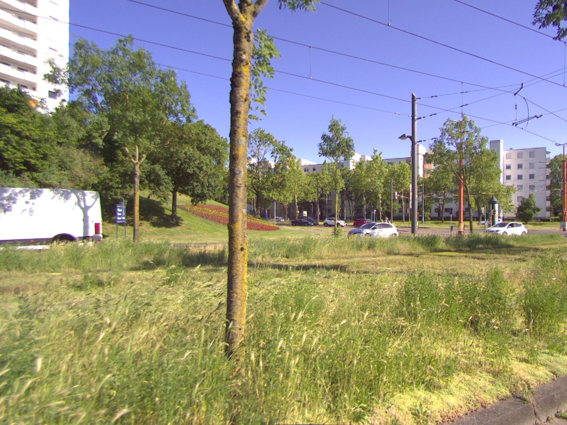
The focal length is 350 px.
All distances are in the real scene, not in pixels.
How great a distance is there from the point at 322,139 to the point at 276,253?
8.03 metres

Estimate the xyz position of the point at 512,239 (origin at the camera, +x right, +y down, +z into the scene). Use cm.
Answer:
(1192, 135, 1735)

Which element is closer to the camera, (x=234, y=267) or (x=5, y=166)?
(x=234, y=267)

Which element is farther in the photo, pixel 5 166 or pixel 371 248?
pixel 5 166

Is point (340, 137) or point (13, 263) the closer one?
point (13, 263)

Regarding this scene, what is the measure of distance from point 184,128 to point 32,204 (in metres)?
6.20

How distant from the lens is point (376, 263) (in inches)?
366

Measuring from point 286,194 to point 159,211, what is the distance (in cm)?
1716

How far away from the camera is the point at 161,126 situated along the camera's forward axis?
1368cm

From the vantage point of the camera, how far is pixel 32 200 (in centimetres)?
1374

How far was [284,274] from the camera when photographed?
7.80 metres

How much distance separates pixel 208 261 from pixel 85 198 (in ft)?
25.5

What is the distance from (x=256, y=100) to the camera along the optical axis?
109 inches

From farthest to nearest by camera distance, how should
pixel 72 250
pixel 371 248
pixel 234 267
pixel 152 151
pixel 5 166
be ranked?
1. pixel 5 166
2. pixel 152 151
3. pixel 371 248
4. pixel 72 250
5. pixel 234 267

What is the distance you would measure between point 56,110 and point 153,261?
6.86 meters

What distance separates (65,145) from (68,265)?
26098mm

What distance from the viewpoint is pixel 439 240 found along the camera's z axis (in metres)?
14.8

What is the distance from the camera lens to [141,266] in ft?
28.4

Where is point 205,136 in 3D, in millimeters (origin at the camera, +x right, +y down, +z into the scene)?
(-5774, -5487, 26684)

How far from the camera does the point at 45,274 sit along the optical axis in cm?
747

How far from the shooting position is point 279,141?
4648cm

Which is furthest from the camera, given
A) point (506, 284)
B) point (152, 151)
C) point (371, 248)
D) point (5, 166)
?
point (5, 166)

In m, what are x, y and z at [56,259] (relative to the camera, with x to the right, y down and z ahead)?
(-5.38, 1.07, 8.70)
